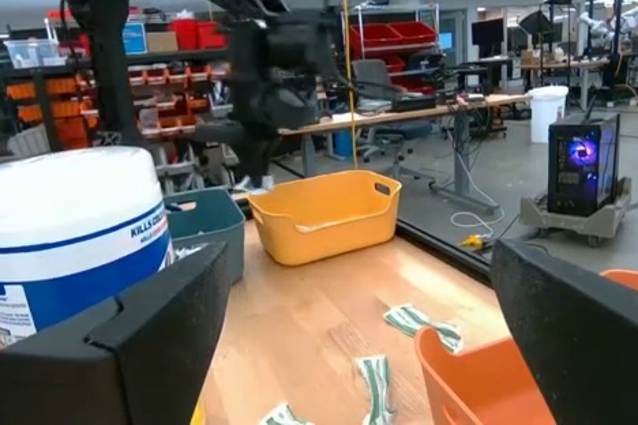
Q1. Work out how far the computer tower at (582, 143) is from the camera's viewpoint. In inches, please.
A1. about 88.7 inches

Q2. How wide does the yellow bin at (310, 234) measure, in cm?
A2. about 19.7 centimeters

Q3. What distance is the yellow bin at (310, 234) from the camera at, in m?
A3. about 0.565 meters

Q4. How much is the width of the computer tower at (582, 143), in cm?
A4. about 37.9 centimeters

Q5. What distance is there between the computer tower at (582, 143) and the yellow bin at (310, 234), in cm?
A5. about 219.1 centimeters

